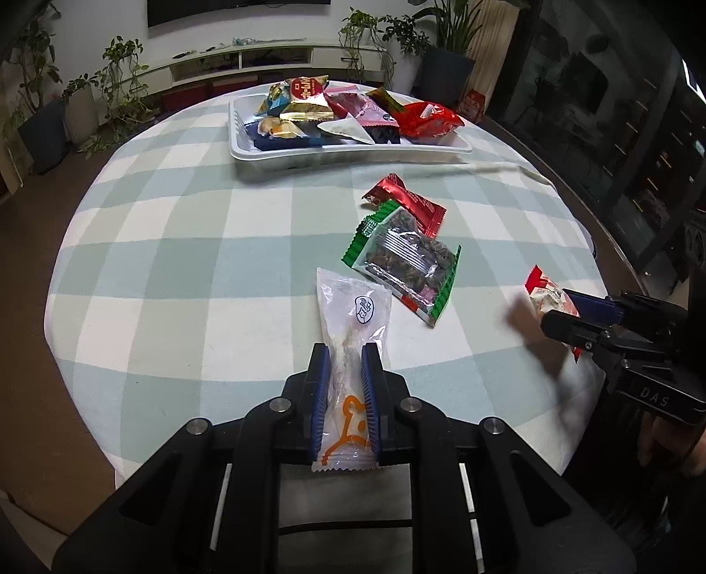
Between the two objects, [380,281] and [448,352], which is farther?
[380,281]

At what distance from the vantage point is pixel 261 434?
0.062 metres

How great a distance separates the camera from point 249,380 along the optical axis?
13.9 centimetres

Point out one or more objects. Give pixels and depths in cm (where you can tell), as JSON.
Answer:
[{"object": "clear packet", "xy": [353, 349]}, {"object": "table", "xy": [177, 265], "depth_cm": 17.3}]

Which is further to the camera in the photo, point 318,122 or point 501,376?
point 318,122

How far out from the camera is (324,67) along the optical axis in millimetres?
1489

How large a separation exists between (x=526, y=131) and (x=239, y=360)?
316.0 cm

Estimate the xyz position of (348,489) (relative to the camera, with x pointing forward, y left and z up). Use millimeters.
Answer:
(110, -2, -105)

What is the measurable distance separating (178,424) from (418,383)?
5.51 inches

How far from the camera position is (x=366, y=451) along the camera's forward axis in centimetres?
9.9

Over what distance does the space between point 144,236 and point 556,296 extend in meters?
0.323

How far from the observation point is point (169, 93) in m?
1.283

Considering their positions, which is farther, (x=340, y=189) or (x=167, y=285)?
(x=340, y=189)

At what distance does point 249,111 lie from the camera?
0.314 m

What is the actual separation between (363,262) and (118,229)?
0.223m

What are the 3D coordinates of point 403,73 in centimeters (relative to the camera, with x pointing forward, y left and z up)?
(165.1, -46.6, 164.4)

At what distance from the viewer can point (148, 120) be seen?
4.048ft

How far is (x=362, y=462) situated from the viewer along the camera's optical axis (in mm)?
96
